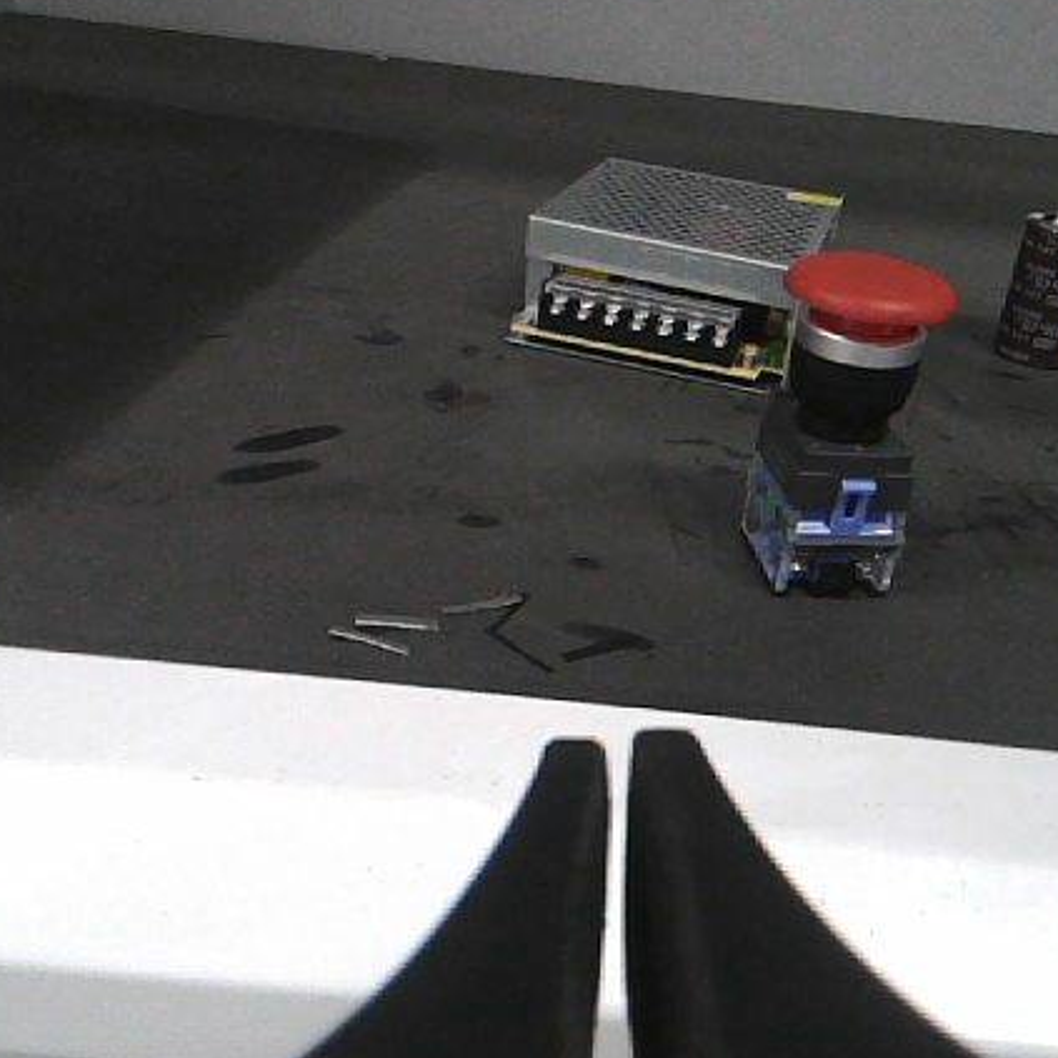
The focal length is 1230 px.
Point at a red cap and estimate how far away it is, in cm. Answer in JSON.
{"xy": [861, 293], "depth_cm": 27.1}
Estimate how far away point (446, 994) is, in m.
0.072
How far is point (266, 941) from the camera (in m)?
0.173
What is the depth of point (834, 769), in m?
0.211
